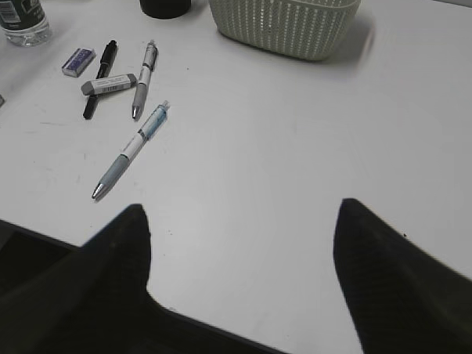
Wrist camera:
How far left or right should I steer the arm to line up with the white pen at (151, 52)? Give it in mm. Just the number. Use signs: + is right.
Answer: -115
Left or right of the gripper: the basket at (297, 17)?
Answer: right
